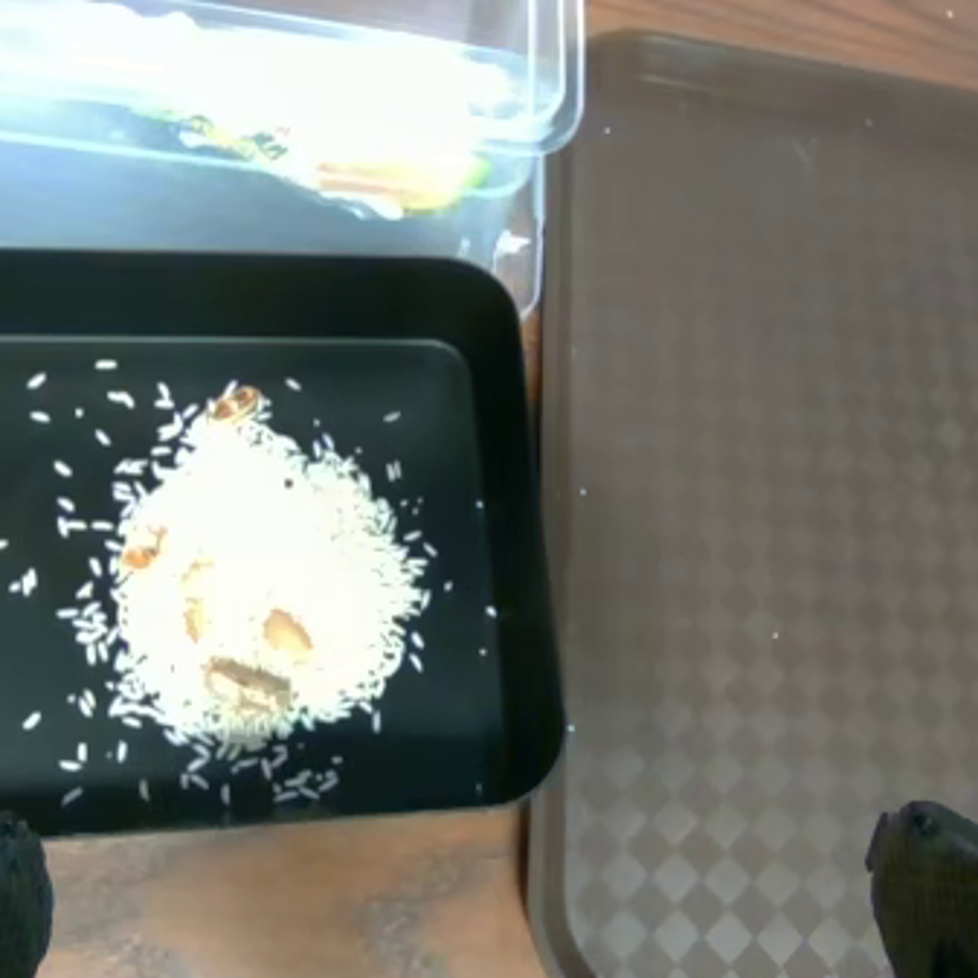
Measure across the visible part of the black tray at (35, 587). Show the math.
Actual size ≈ 18.8 cm
Edge pixels: (12, 253), (52, 835)
Apparent size = √((52 − 12)² + (835 − 253)²) = 583 px
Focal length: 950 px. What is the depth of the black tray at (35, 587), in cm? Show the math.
Depth = focal length × actual size / apparent size = 950 × 18.8 / 583 = 30.6 cm
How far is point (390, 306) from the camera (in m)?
0.348
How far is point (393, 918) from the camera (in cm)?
29.4
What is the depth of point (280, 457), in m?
0.336
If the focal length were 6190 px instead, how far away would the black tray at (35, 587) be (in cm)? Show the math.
Depth = focal length × actual size / apparent size = 6190 × 18.8 / 583 = 199.6 cm
